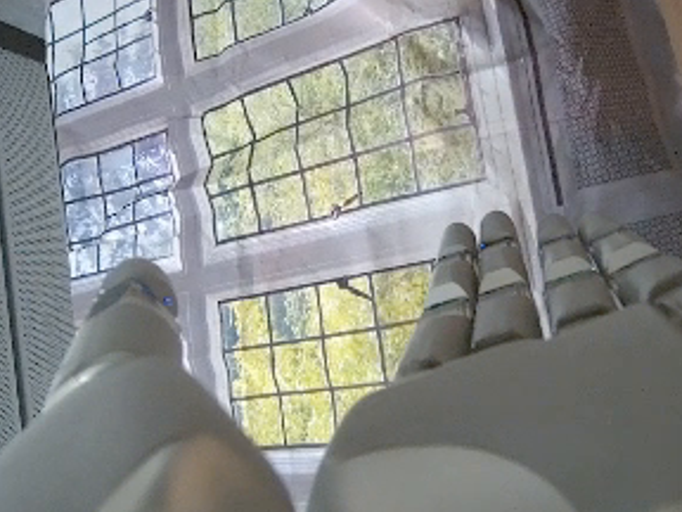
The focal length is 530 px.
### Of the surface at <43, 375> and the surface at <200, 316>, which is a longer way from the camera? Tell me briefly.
Probably the surface at <43, 375>.

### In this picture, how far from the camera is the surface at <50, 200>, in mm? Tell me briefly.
About 1644 mm.

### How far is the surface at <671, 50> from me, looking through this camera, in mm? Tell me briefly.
493 mm.

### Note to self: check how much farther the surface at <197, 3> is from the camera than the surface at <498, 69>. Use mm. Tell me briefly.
It's 182 mm farther away.

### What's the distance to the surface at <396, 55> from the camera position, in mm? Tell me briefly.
I'd say 548 mm.

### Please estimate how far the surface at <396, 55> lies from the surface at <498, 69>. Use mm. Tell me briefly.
Roughly 109 mm.

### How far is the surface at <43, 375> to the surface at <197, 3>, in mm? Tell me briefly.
That's roughly 1161 mm.

